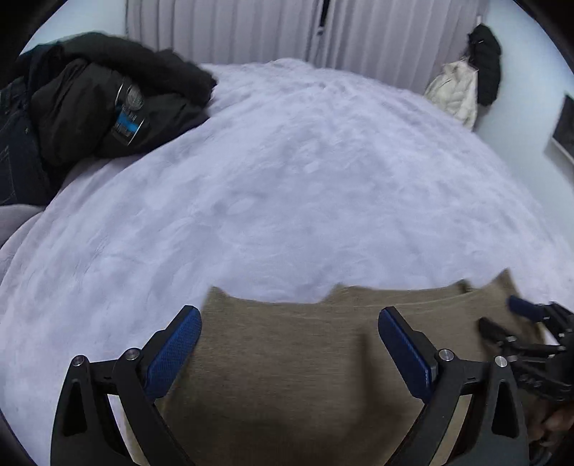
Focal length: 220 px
Query: Give me the direct distance from the surface at (x=404, y=210) to the surface at (x=330, y=245). Round it.
Result: 11 cm
Query: Report the depth difference of the surface at (x=404, y=210) with respect to the surface at (x=324, y=309). Round it.
Result: 8 cm
Query: Checking: how far is the surface at (x=330, y=245) from my camera right now? Round it.
Result: 18 cm
Query: What's the camera's distance to the surface at (x=195, y=109)? Round it.
Result: 29 cm
Query: From the camera's point of view, is the surface at (x=410, y=240) or the surface at (x=257, y=134) farther away?
Result: the surface at (x=257, y=134)
Query: Can you tell how far the surface at (x=141, y=175) is from the camera? Round it.
Result: 23 cm
